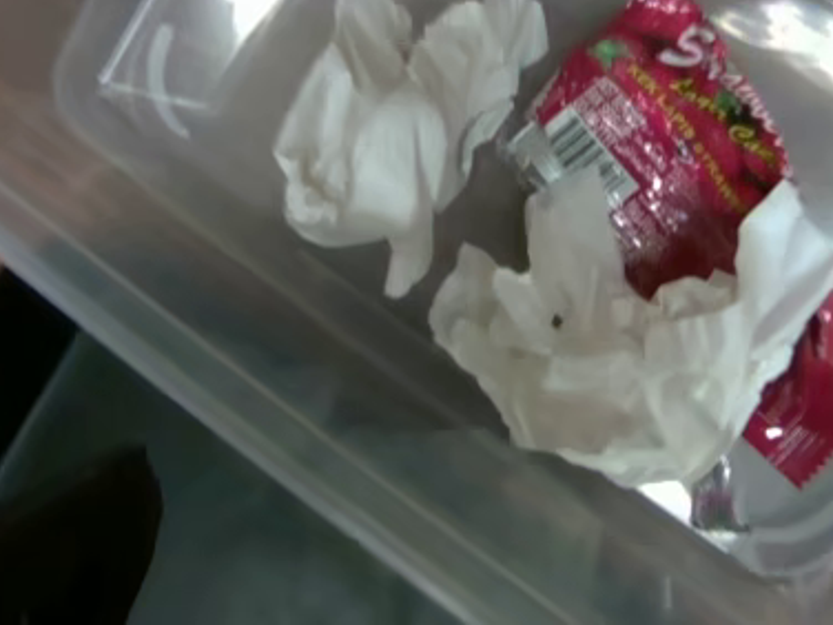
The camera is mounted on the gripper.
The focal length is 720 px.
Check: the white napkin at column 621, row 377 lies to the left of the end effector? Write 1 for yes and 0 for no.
0

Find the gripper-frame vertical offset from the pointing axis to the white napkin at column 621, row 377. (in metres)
The gripper should go 0.041 m down.

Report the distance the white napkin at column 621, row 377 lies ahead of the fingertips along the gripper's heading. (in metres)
0.075 m ahead.

